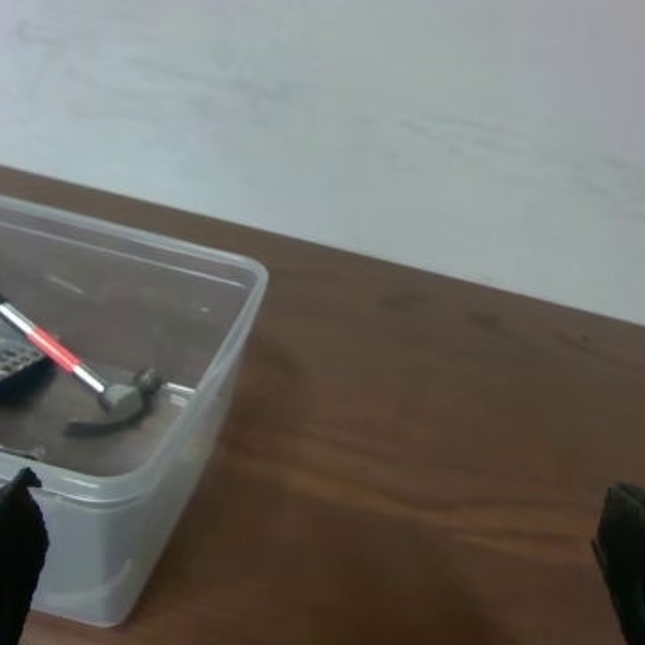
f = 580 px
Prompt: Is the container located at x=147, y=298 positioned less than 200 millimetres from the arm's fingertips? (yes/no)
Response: No

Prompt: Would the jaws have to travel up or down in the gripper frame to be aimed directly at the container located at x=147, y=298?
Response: down

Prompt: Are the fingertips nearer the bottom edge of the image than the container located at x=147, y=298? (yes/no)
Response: Yes

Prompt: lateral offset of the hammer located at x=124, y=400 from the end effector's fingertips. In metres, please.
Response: 0.114 left

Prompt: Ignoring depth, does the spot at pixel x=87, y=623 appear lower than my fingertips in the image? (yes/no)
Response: Yes

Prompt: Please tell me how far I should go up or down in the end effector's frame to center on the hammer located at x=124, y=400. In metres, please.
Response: 0.114 down

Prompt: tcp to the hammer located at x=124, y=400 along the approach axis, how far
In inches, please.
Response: 8.6

